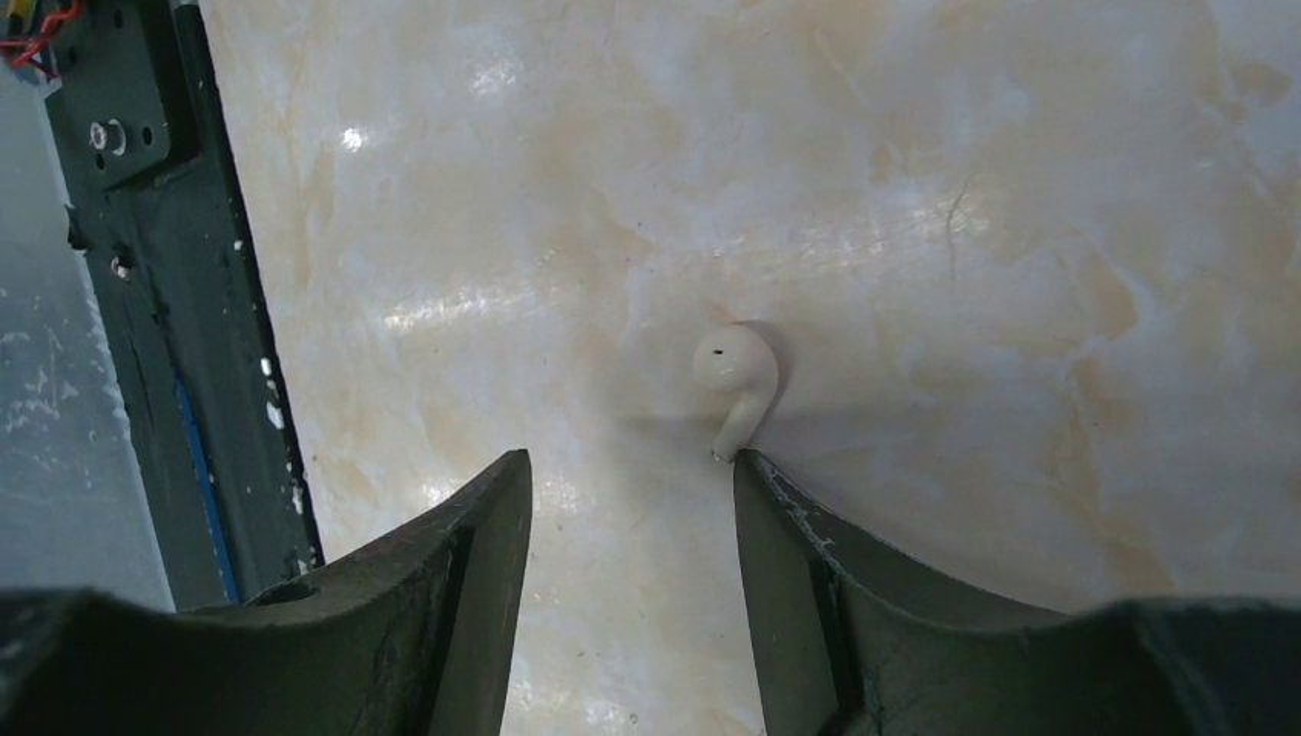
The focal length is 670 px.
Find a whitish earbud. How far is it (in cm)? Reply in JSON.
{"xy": [734, 364], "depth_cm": 14.4}
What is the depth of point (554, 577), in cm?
19.1
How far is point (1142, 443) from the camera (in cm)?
11.2
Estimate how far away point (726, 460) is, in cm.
15.4
